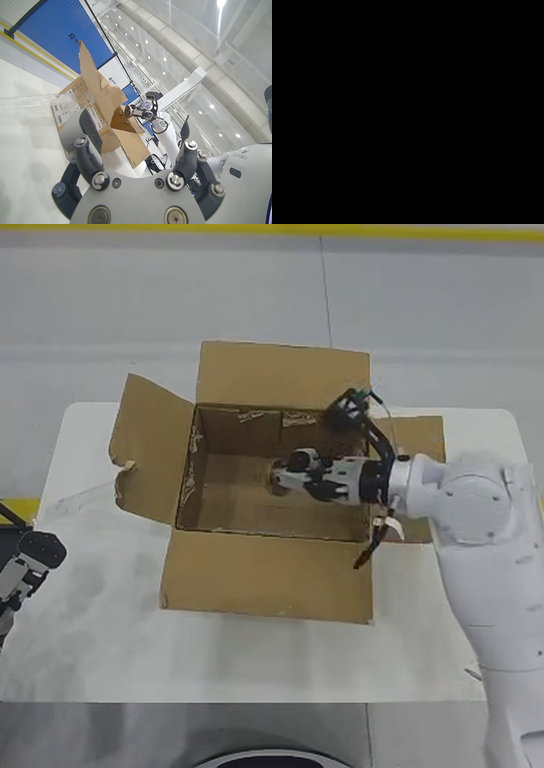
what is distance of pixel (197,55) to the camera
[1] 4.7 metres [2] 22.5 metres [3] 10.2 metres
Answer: 1
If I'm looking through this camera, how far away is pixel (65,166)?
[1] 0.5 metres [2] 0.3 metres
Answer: 2
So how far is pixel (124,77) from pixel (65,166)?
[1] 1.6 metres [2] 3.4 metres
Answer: 2
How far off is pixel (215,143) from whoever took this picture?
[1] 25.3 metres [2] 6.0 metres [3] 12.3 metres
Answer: 2
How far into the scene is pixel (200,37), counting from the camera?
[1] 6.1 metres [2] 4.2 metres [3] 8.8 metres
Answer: 2
